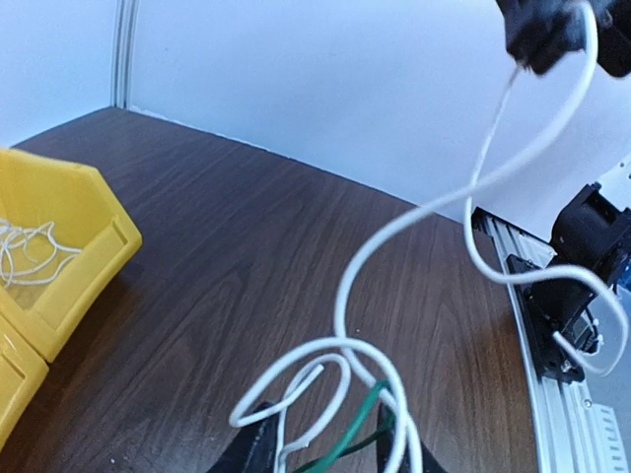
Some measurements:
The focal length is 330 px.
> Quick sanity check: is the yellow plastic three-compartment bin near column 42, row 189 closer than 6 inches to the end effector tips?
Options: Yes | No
No
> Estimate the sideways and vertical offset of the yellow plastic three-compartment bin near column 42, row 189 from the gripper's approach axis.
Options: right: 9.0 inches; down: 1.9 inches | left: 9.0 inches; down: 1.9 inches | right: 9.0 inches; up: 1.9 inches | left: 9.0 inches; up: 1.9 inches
left: 9.0 inches; up: 1.9 inches
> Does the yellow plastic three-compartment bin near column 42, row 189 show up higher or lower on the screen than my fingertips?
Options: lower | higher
higher
